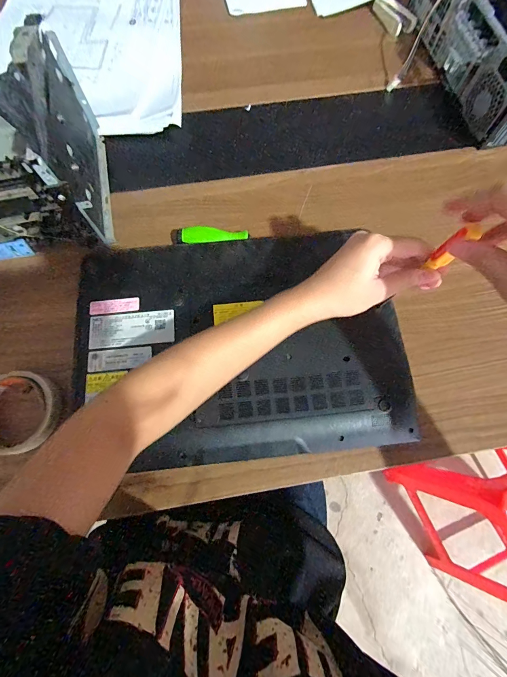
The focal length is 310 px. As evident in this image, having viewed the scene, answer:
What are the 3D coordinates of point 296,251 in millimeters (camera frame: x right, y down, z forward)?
(56, -113, 408)

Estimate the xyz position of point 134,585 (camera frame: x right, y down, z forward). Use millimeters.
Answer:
(-90, 188, 238)

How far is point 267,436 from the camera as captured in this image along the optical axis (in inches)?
13.26

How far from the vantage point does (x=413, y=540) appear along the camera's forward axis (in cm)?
98.2

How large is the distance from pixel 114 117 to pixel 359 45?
45.3 centimetres

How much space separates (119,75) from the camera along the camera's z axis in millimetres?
523

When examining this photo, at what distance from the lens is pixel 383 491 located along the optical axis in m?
1.031

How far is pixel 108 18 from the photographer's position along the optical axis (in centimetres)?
56.1

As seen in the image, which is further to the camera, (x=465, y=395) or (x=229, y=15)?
(x=229, y=15)

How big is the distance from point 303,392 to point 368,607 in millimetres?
983

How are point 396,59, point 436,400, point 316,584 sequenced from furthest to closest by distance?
point 396,59, point 316,584, point 436,400

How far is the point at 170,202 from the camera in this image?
1.502ft

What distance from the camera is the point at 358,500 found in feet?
3.326

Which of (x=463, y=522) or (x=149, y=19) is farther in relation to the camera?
(x=463, y=522)

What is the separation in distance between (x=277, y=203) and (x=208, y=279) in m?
0.173

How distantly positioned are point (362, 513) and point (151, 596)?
3.130 feet

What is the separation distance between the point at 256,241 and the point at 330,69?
394 mm

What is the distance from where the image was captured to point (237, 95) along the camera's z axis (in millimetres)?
531

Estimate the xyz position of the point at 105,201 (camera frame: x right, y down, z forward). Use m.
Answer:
(-0.213, -0.197, 0.453)

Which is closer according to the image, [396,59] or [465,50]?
[465,50]

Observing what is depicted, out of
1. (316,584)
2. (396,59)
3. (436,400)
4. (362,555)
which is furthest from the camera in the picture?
(362,555)

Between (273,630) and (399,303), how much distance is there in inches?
14.60

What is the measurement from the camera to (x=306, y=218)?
45.2 cm
